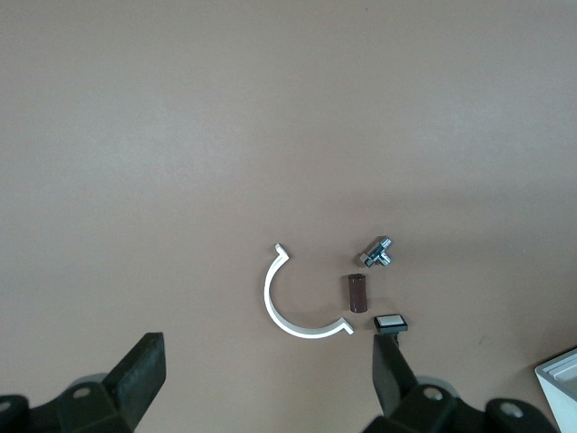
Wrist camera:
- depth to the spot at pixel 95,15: 55 cm
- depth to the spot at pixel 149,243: 59 cm
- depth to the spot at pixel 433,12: 56 cm
